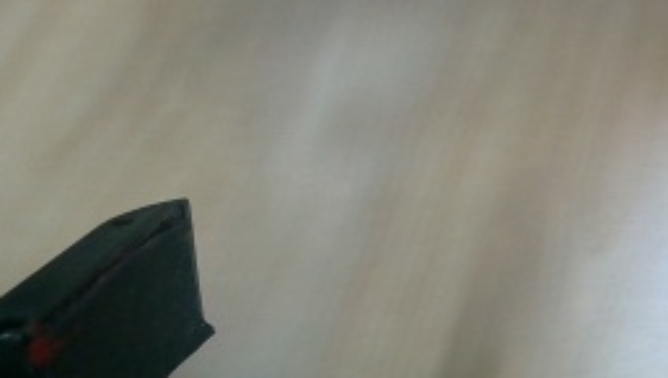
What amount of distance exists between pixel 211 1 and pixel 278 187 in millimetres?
102

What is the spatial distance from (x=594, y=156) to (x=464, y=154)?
1.98 inches

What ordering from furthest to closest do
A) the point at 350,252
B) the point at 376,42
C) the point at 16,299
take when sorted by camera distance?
the point at 376,42 → the point at 350,252 → the point at 16,299

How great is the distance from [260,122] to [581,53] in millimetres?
138

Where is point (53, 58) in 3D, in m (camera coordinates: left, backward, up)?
(0.128, -0.280, 0.060)

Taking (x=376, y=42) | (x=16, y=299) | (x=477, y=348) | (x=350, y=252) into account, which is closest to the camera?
(x=16, y=299)

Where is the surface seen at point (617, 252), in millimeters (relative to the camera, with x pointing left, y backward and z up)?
(-103, -193, -23)

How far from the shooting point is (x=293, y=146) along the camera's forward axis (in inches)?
9.32

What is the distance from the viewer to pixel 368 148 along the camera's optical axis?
229 millimetres

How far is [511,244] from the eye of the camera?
0.20 m

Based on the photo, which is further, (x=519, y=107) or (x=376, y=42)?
(x=376, y=42)

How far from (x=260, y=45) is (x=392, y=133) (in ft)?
0.25

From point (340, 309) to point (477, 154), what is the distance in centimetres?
8.0

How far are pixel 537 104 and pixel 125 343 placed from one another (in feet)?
0.62

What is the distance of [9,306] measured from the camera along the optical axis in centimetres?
6.5

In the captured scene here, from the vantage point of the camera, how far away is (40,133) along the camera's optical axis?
265 mm

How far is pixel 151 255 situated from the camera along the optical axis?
0.08 meters

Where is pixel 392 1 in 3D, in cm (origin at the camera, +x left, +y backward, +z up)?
(-2.7, -25.3, 8.4)

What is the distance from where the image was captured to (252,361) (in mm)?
208

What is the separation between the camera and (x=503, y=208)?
0.21 metres

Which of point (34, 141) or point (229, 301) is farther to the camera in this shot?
point (34, 141)

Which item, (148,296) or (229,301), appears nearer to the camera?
(148,296)

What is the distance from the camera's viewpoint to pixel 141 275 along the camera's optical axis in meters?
0.08
